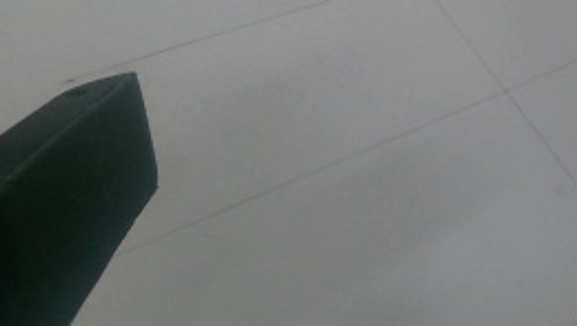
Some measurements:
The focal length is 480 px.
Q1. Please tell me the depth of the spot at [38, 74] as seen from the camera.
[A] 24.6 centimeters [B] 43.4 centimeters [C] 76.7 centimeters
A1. A

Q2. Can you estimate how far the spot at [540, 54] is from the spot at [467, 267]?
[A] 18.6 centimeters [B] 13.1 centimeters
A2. B

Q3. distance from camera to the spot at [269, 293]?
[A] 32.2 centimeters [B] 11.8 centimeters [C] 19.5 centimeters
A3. C

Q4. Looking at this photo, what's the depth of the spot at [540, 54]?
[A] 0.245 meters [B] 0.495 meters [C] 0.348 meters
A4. A

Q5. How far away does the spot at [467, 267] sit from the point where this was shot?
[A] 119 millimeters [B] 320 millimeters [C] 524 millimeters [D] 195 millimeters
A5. D

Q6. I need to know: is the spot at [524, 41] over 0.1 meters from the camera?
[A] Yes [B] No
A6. A

